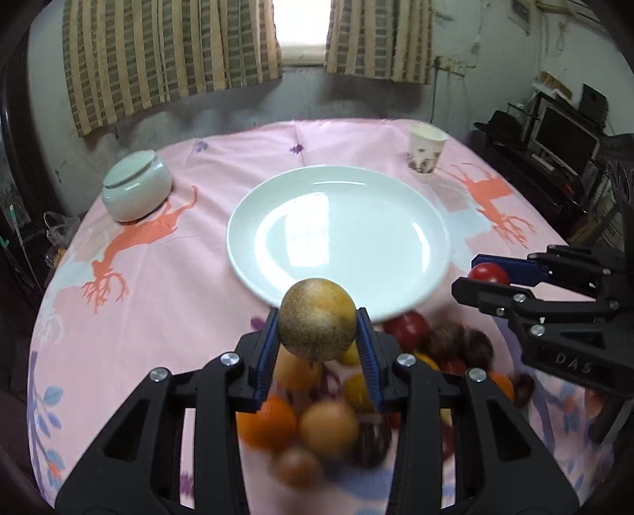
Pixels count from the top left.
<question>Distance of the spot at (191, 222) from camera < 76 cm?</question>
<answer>Yes</answer>
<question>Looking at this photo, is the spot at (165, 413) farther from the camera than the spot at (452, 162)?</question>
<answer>No</answer>
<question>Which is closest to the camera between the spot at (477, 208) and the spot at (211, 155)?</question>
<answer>spot at (477, 208)</answer>
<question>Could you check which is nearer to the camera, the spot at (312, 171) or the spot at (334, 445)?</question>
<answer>spot at (334, 445)</answer>
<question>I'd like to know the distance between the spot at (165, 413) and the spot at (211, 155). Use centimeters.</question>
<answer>49.0</answer>
